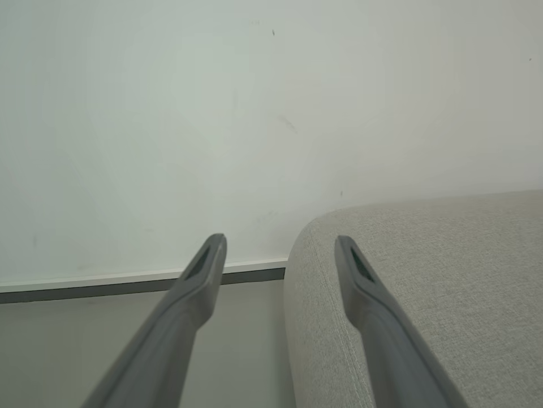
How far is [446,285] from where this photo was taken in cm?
25.2

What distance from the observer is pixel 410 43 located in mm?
546

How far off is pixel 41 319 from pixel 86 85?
23.74 inches

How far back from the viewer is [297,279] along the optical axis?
1.252ft

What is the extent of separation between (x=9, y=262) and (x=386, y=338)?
95.6 cm

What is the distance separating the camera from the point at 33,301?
761mm

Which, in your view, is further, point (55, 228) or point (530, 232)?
point (55, 228)

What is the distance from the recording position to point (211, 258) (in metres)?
0.094

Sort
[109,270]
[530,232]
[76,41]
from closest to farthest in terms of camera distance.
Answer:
[530,232] → [76,41] → [109,270]

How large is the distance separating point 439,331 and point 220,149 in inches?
20.67

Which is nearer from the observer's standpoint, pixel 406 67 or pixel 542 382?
pixel 542 382

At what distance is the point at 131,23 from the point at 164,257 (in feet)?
1.673

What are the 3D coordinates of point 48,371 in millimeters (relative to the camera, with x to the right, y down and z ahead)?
(-487, 363, 571)

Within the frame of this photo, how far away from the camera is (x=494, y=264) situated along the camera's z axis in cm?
26.2

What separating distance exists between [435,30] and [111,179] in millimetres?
740

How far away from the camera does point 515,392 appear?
162 mm

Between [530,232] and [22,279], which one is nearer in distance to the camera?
[530,232]

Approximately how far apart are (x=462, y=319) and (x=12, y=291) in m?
1.012

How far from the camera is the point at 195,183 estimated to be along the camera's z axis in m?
0.647

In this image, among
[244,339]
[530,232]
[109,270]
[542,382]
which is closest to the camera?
[542,382]

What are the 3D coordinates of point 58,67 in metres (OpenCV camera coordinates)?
(-0.396, -0.253, 0.533)

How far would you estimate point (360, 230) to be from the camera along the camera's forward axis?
0.367m

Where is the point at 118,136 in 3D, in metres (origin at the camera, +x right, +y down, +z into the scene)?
(-0.317, -0.138, 0.593)
